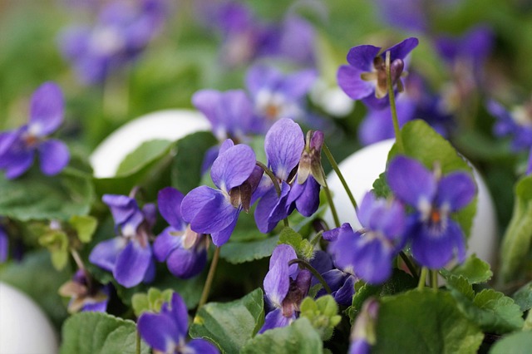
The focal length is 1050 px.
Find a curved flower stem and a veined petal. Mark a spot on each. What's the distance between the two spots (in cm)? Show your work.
Curved flower stem: at (393, 105), depth: about 27.4 cm
Veined petal: at (283, 147), depth: about 26.9 cm
Difference across the image: about 3.1 cm
Depth difference = 27.4 - 26.9 = 0.5 cm
Straight-line distance = sqrt(difference across the image^2 + depth difference^2) = sqrt(3.1^2 + 0.5^2) = 3.1 cm
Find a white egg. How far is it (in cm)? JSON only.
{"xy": [371, 172], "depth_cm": 31.4}
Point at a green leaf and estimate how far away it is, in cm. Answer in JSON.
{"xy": [432, 154], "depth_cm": 27.8}
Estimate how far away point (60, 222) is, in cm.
31.6
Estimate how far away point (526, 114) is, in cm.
37.0
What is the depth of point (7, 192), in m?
0.323
